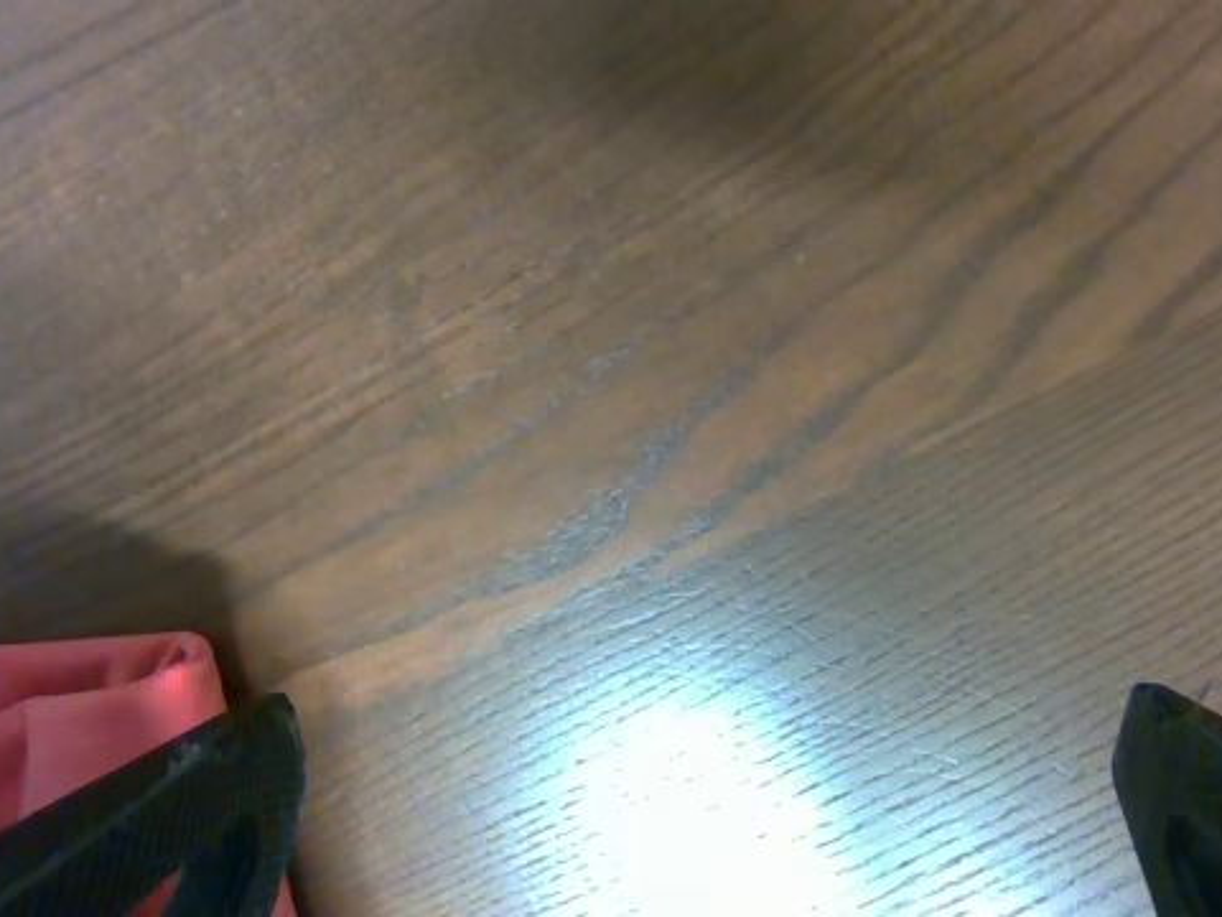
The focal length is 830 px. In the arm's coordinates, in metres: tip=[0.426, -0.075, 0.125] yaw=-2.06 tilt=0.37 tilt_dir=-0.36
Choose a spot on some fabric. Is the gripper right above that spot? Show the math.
Fabric: at (24, 717)
Going straight down, the gripper lands at: (729, 549)
Gap right in the image ≈ -0.197 m
Gap up in the image ≈ -0.048 m
Image right, in the arm's axes = (cos(yaw), sin(yaw)) = (cos(-2.06), sin(-2.06)) = (-0.470, -0.883)
Image up, in the arm's axes = (-sin(yaw), cos(yaw)) = (0.883, -0.470)
Move = gap right · image right + gap up · image up = -0.197 · (-0.470, -0.883) + (-0.048) · (0.883, -0.470) = (0.050, 0.197) m
New position = tip + move = (0.426, -0.075) + (0.050, 0.197) = (0.476, 0.122) m
Distance to move = √(0.050² + 0.197²) = 0.203 m
Lined up (within 0.02 m)? 0.203 ≥ 0.02, so no
